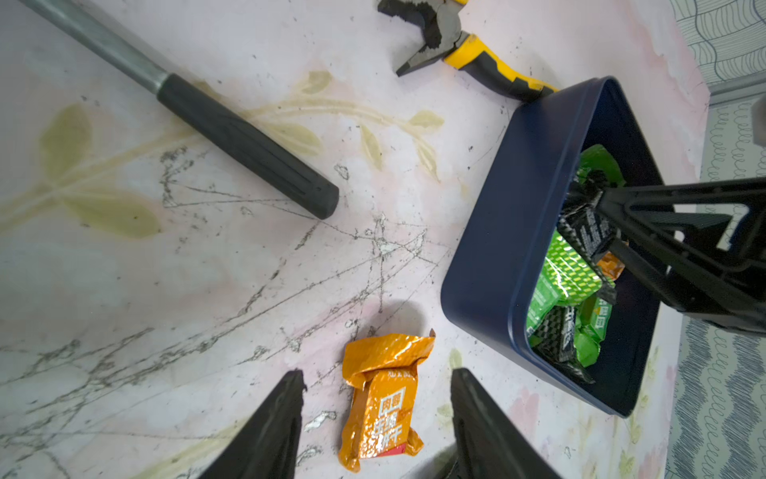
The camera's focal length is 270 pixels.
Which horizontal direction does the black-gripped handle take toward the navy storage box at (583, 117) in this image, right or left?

right

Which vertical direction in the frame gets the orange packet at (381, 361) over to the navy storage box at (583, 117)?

up

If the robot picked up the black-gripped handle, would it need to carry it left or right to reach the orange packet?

right

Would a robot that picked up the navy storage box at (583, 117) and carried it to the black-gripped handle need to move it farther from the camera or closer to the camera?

closer

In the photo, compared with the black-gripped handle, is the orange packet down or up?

down

